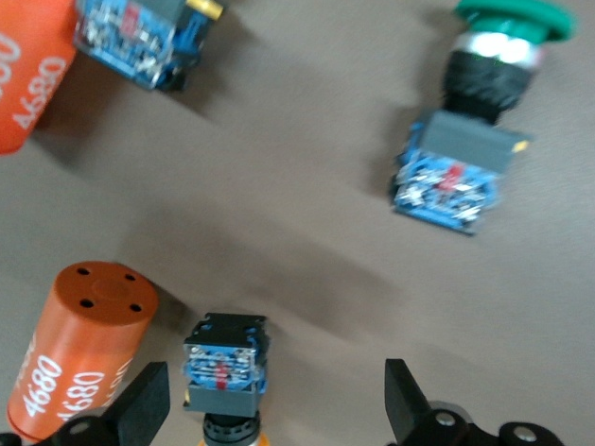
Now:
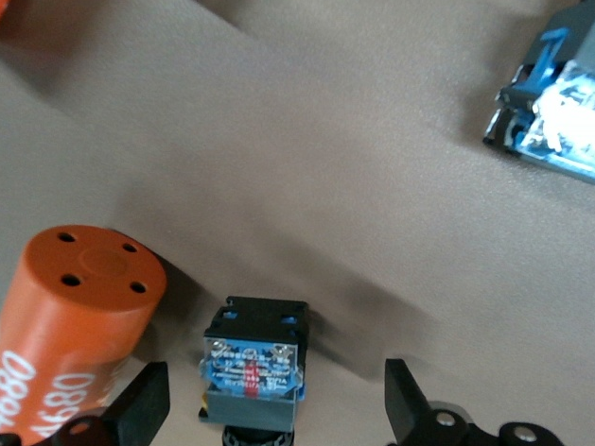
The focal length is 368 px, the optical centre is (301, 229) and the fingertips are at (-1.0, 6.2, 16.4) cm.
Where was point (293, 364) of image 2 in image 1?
[251, 363]
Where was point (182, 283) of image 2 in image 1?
[170, 301]
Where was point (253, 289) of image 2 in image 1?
[226, 306]
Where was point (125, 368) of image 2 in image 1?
[127, 369]
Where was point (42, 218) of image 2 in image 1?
[66, 257]
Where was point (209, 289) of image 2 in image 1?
[192, 306]
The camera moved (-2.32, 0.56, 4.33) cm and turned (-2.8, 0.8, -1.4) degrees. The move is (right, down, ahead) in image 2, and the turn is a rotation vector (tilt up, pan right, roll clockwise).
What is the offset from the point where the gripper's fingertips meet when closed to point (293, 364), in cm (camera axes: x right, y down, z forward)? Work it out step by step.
In image 1: (251, 363)
Lens distortion: small
Corrected for the turn = (251, 363) rotated by (2.8, -0.8, 1.4) degrees = (244, 342)
Parallax in x = 244 - 293 = -49 px
Pixels from centre = 244 - 301 = -57 px
Depth = (focal length × move right - pixels from centre × move ahead) / parallax = (368 × (-2.32) - (-57) × 4.33) / (-49) = (-853.76 - (-246.81)) / (-49) = -606.95 / (-49) = 12.4 cm
Right of the camera = (x - centre x) × depth / focal length = (293 - 301) × 12.4 / 368 = -0.3 cm
Down from the camera = (y - centre y) × depth / focal length = (364 - 229) × 12.4 / 368 = 4.5 cm
From the fingertips = (right, down, depth) - fingertips = (-0.3, 4.5, 12.4) - (-1.0, 6.2, 16.4) = (0.7, -1.7, -4.0) cm
Is that point where the fingertips would close? no
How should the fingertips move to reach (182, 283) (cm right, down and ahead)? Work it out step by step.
In image 1: (170, 301)
Lens distortion: small
Corrected for the turn = (170, 301) rotated by (2.8, -0.8, 1.4) degrees = (164, 280)
Parallax in x = 164 - 182 = -18 px
Pixels from centre = 164 - 301 = -137 px
Depth = (focal length × move right - pixels from centre × move ahead) / parallax = (368 × (-2.32) - (-137) × 4.33) / (-18) = (-853.76 - (-593.21)) / (-18) = -260.55 / (-18) = 14.5 cm
Right of the camera = (x - centre x) × depth / focal length = (182 - 301) × 14.5 / 368 = -4.7 cm
Down from the camera = (y - centre y) × depth / focal length = (283 - 229) × 14.5 / 368 = 2.1 cm
From the fingertips = (right, down, depth) - fingertips = (-4.7, 2.1, 14.5) - (-1.0, 6.2, 16.4) = (-3.7, -4.1, -1.9) cm
Is that point where the fingertips would close? no
